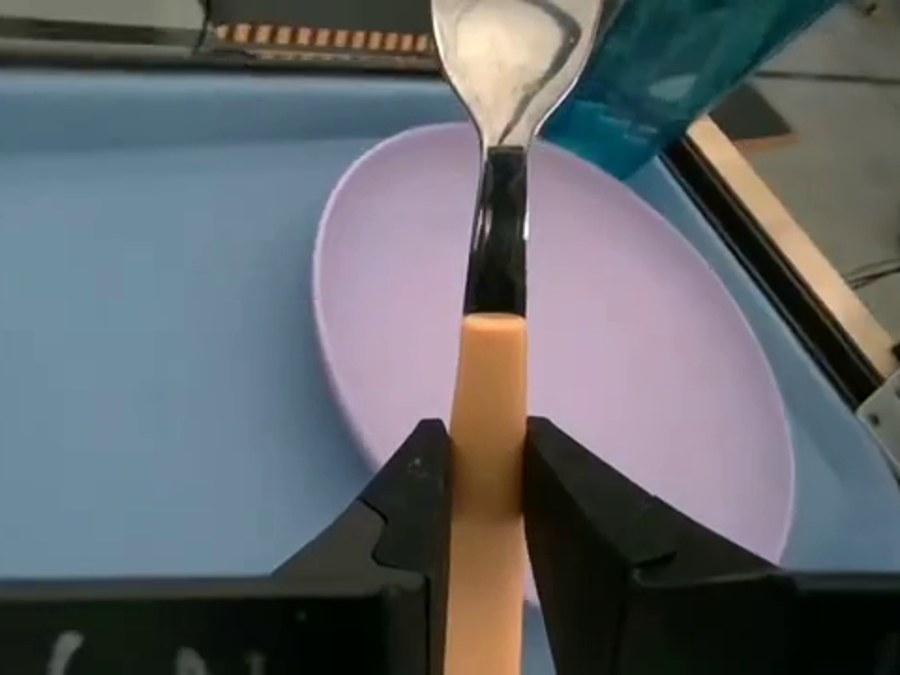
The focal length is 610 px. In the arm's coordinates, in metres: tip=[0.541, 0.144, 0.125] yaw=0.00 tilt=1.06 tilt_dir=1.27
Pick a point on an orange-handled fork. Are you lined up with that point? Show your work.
Orange-handled fork: pixel (494, 224)
Where the gripper would land if it went straight down: (485, 449)
Gap right in the picture ≈ -0.013 m
Gap up in the picture ≈ 0.027 m
Picture right, in the arm's axes = (cos(yaw), sin(yaw)) = (cos(0.00), sin(0.00)) = (1.000, 0.000)
Picture up, in the arm's axes = (-sin(yaw), cos(yaw)) = (0.000, 1.000)
Move = gap right × picture right + gap up × picture up = -0.013 × (1.000, 0.000) + 0.027 × (0.000, 1.000) = (-0.013, 0.027) m
Target = tip + move = (0.541, 0.144) + (-0.013, 0.027) = (0.528, 0.171) m
Length of the move = √((-0.013)² + 0.027²) = 0.030 m
Lined up (within 0.02 m)? 0.030 ≥ 0.02, so no
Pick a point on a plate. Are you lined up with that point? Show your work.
Plate: pixel (630, 375)
Where the gripper would land if it went straight down: (485, 449)
Gap right in the picture ≈ 0.157 m
Gap up in the picture ≈ 0.122 m
Picture right, in the arm's axes = (cos(yaw), sin(yaw)) = (cos(0.00), sin(0.00)) = (1.000, 0.000)
Picture up, in the arm's axes = (-sin(yaw), cos(yaw)) = (0.000, 1.000)
Move = gap right × picture right + gap up × picture up = 0.157 × (1.000, 0.000) + 0.122 × (0.000, 1.000) = (0.157, 0.122) m
Target = tip + move = (0.541, 0.144) + (0.157, 0.122) = (0.698, 0.266) m
Length of the move = √(0.157² + 0.122²) = 0.199 m
Lined up (within 0.02 m)? 0.199 ≥ 0.02, so no
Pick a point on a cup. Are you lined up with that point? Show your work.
Cup: pixel (670, 68)
Where the gripper would land if it went straight down: (485, 449)
Gap right in the picture ≈ 0.136 m
Gap up in the picture ≈ 0.257 m
Picture right, in the arm's axes = (cos(yaw), sin(yaw)) = (cos(0.00), sin(0.00)) = (1.000, 0.000)
Picture up, in the arm's axes = (-sin(yaw), cos(yaw)) = (0.000, 1.000)
Move = gap right × picture right + gap up × picture up = 0.136 × (1.000, 0.000) + 0.257 × (0.000, 1.000) = (0.136, 0.257) m
Target = tip + move = (0.541, 0.144) + (0.136, 0.257) = (0.677, 0.401) m
Length of the move = √(0.136² + 0.257²) = 0.291 m
Lined up (within 0.02 m)? 0.291 ≥ 0.02, so no
